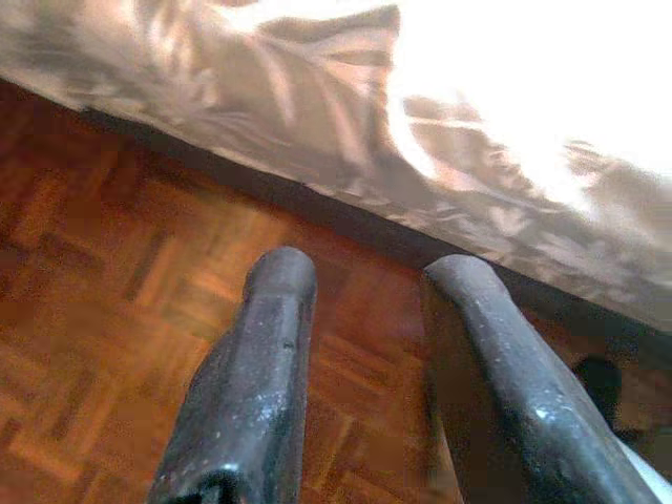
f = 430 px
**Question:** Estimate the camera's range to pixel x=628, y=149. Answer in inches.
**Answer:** Approx. 9.6 inches.

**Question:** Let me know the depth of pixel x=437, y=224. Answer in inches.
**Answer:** Approx. 14.8 inches.

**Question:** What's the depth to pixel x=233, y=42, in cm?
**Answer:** Approx. 27.8 centimetres.

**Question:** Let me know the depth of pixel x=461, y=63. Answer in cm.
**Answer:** Approx. 24.9 centimetres.

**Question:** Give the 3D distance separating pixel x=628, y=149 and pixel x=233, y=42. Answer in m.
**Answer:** Approx. 0.253 metres.

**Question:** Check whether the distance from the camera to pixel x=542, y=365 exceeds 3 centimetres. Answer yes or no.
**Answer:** Yes.

